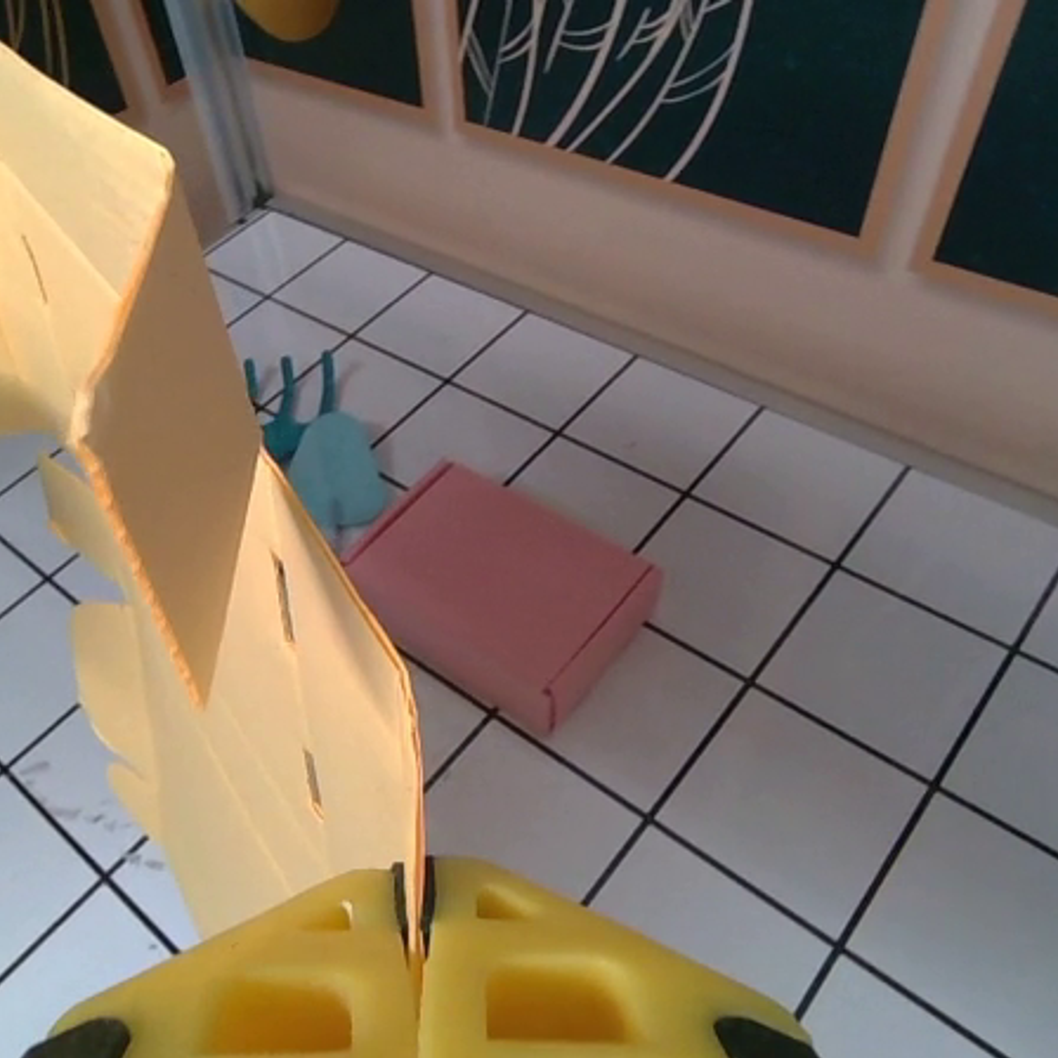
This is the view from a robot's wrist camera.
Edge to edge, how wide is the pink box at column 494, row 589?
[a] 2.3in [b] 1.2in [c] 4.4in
[c] 4.4in

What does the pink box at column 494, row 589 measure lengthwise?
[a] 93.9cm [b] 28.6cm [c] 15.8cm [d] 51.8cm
[c] 15.8cm

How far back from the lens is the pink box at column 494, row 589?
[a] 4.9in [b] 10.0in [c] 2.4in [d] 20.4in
[d] 20.4in

